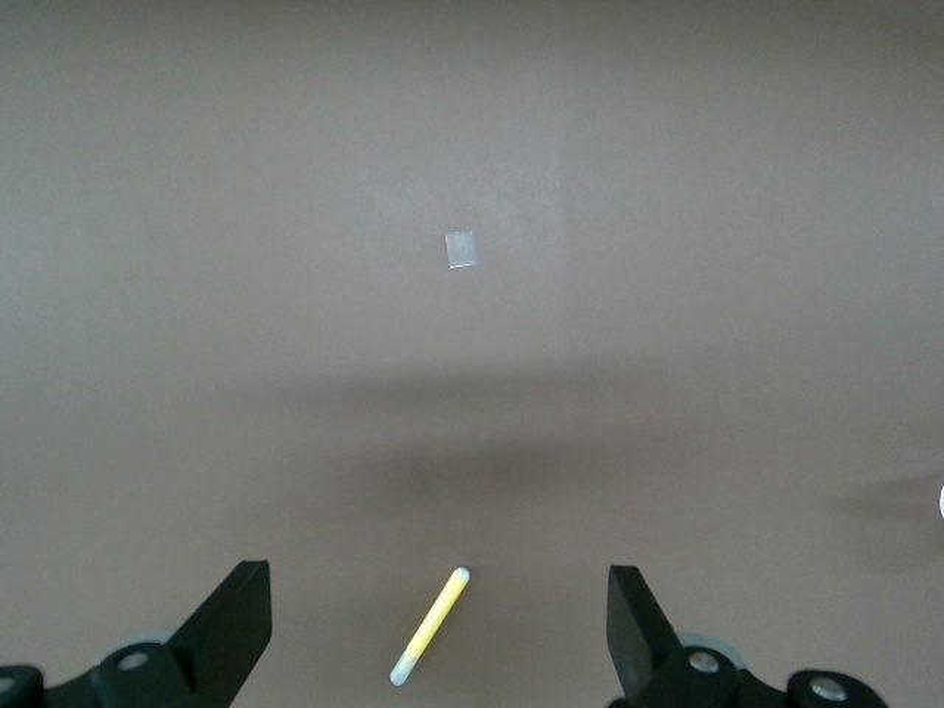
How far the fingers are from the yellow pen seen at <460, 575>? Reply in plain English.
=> The gap from the gripper tips to the yellow pen seen at <460, 575> is around 39.5 cm.
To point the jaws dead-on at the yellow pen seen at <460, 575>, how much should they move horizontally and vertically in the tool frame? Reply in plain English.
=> Aligning the claw with the yellow pen seen at <460, 575> in the gripper's own frame takes 0.5 cm left and 17.1 cm down.
